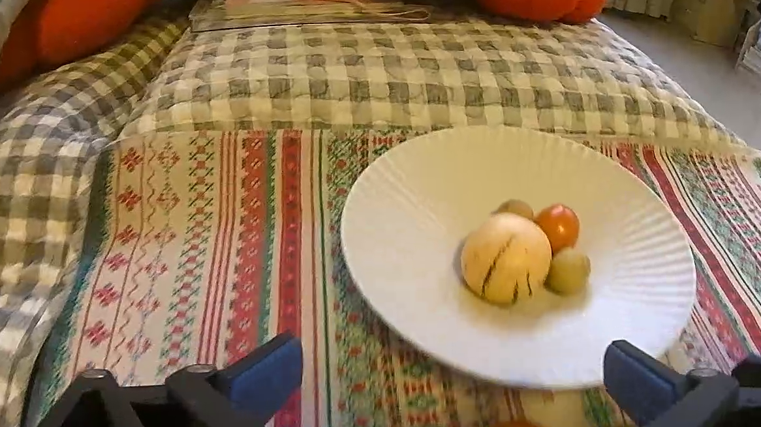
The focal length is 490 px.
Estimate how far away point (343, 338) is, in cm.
26.4
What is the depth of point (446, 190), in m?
0.33
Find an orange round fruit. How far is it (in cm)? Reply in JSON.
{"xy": [558, 225], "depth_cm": 30.1}
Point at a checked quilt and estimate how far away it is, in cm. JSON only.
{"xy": [403, 78], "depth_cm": 37.0}
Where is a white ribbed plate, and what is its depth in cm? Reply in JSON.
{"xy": [403, 202], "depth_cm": 30.7}
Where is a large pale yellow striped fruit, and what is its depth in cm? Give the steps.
Position in the image: (506, 257)
Edges: (469, 291), (542, 230)
Apparent span = √((542 - 469)² + (291 - 230)²) = 95 px
Physical span ≈ 5.5 cm
Distance = focal length × physical span / apparent span = 490 × 5.5 / 95 = 28.4 cm
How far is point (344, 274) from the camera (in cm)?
29.8
